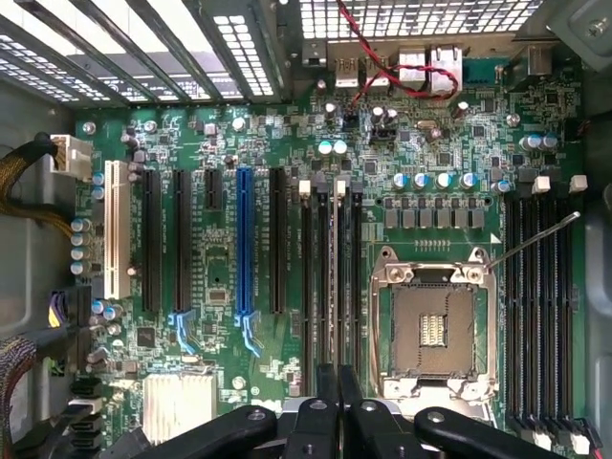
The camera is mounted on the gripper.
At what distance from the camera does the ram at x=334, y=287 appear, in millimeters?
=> 233 millimeters.
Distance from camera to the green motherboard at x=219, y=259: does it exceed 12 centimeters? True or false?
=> True.
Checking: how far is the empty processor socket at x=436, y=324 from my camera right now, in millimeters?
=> 232 millimeters.
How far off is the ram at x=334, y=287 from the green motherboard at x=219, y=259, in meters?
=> 0.076 meters.
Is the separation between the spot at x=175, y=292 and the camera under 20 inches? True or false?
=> True.
